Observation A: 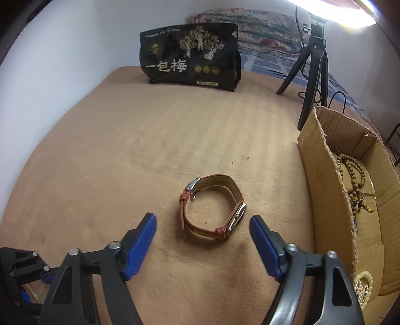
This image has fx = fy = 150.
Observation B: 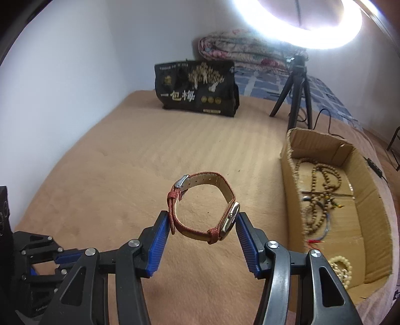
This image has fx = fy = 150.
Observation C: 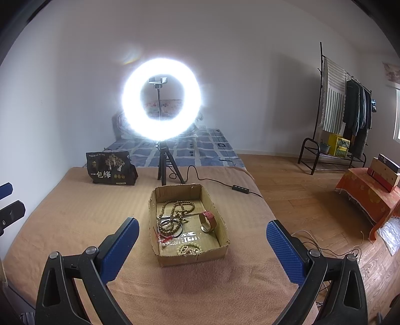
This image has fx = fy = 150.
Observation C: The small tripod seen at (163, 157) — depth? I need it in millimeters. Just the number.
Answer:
545
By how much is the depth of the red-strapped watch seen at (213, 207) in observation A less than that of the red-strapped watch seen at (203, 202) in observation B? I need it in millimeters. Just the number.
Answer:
74
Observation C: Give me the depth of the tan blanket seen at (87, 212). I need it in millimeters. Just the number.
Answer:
425
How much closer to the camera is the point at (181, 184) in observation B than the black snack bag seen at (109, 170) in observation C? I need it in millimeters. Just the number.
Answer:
449
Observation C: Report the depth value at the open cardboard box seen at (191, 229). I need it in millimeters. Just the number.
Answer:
412
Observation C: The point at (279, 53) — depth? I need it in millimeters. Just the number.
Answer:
1290
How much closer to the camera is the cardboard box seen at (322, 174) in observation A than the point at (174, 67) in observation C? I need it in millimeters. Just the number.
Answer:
274
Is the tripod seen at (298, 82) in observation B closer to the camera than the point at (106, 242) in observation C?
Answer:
no
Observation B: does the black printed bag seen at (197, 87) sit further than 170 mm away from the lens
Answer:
yes
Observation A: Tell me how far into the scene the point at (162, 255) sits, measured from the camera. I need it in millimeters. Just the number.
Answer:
119
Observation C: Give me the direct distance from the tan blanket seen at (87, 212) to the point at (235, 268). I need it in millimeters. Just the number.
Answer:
506
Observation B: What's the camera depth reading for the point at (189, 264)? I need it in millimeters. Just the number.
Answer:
162
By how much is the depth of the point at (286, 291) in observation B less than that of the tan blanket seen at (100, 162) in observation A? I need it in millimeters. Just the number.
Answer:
142
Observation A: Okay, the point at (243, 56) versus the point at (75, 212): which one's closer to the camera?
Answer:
point at (75, 212)
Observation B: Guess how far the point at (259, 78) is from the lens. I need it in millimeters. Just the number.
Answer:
675
